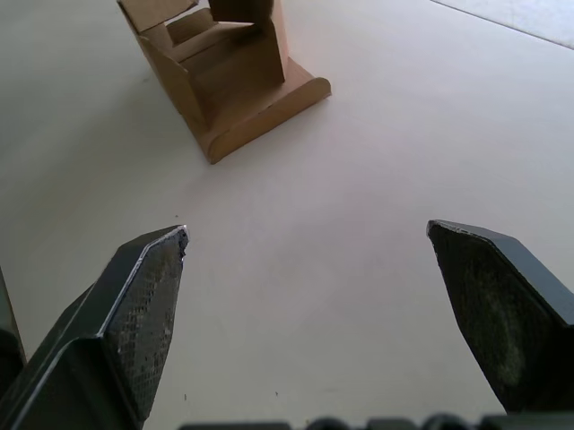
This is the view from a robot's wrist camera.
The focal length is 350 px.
[request] Which would the camera see as farther away: the spot at column 306, row 326 or the spot at column 229, row 215? Format: JSON
[reply] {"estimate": "spot at column 229, row 215"}
[request] Depth to the spot at column 265, row 186, please. Answer in mm. Format: JSON
[reply] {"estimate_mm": 212}
[request] What's the depth to the spot at column 247, row 290 in mm? Format: JSON
[reply] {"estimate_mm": 174}
[request] Guess how far the spot at column 444, row 248 is from the lens. Answer in mm. Format: JSON
[reply] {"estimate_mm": 94}
[request] Determine whether the spot at column 177, row 113 is positioned farther from the camera than the spot at column 140, row 265. Format: JSON
[reply] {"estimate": true}
[request] how far between the spot at column 229, row 215 and the spot at column 140, row 265
Answer in mm. Format: JSON
[reply] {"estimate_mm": 137}
[request] Measure the spot at column 265, row 186 to the spot at column 444, row 248, straight line. Answer in mm. Format: JSON
[reply] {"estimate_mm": 133}
[request] What's the distance between the spot at column 306, row 326 and the spot at column 247, row 290 in mm? Format: JSON
[reply] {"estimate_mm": 35}
